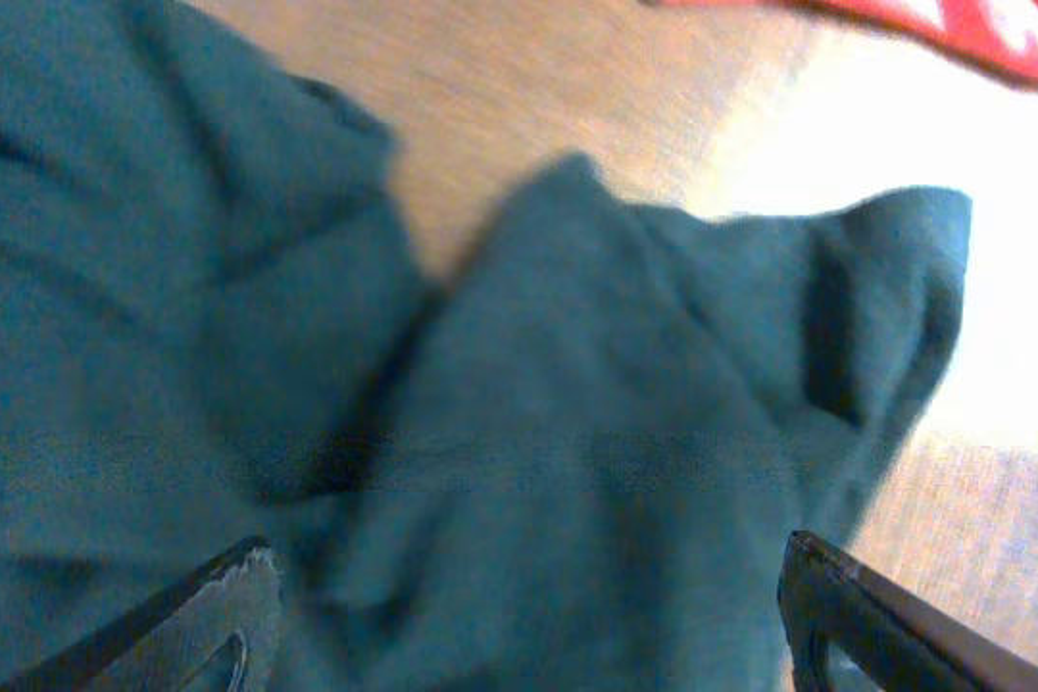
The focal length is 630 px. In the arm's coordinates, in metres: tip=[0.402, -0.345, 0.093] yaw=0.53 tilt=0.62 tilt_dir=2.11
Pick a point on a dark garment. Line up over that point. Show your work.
Dark garment: pixel (525, 460)
Spot straight below the gripper: (530, 519)
Gap right in the picture ≈ -0.001 m
Gap up in the picture ≈ 0.016 m
Picture right, in the arm's axes = (cos(yaw), sin(yaw)) = (cos(0.53), sin(0.53)) = (0.863, 0.506)
Picture up, in the arm's axes = (-sin(yaw), cos(yaw)) = (-0.506, 0.863)
Move = gap right · picture right + gap up · picture up = -0.001 · (0.863, 0.506) + 0.016 · (-0.506, 0.863) = (-0.009, 0.013) m
Target = tip + move = (0.402, -0.345) + (-0.009, 0.013) = (0.393, -0.332) m
Length of the move = √((-0.009)² + 0.013²) = 0.016 m
Already lined up (within 0.02 m)? 0.016 < 0.02, so yes
